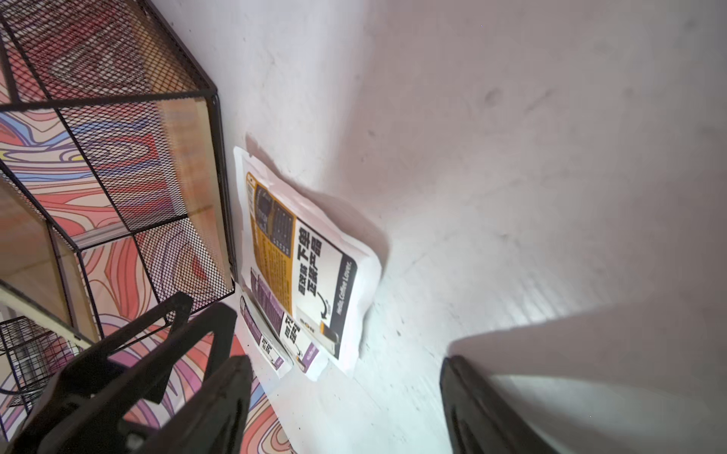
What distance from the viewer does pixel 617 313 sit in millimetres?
56

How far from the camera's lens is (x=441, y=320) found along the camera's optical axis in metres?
0.098

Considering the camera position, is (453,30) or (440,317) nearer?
(453,30)

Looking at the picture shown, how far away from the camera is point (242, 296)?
0.335 m

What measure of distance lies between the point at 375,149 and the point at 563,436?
0.102 m

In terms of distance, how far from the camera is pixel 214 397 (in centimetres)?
7.2

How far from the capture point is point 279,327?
24.3cm

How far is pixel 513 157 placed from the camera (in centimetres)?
6.0

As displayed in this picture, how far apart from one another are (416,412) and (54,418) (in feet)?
0.658

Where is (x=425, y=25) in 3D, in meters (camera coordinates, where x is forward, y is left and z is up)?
(0.064, -0.019, 0.048)

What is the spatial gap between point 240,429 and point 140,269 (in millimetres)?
857

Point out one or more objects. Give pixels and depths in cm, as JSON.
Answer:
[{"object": "orange-brown bag", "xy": [310, 255], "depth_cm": 14.2}]

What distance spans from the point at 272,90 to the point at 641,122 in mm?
133

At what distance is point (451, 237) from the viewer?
0.081 metres

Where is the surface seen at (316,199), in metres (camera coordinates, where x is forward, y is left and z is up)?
(0.134, 0.019, 0.013)

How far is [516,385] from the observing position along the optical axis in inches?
3.24

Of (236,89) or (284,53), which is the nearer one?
(284,53)
